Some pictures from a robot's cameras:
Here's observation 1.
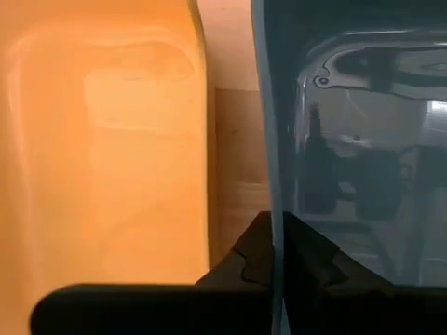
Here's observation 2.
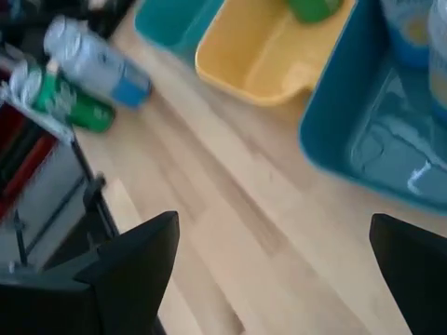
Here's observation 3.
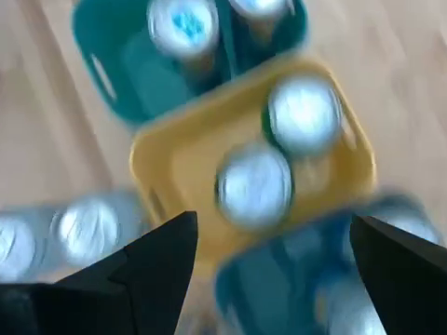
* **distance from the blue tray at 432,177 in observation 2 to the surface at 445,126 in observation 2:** 0.043 metres
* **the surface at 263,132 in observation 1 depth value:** 0.151 metres
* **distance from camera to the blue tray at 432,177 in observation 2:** 0.233 metres
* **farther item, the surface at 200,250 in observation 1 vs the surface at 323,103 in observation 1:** The surface at 200,250 in observation 1
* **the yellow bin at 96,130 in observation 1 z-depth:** 0.170 metres
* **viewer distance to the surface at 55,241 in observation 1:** 0.187 metres
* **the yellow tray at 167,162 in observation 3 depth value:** 0.335 metres
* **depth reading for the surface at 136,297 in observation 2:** 0.077 metres
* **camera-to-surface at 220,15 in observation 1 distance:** 0.147 metres
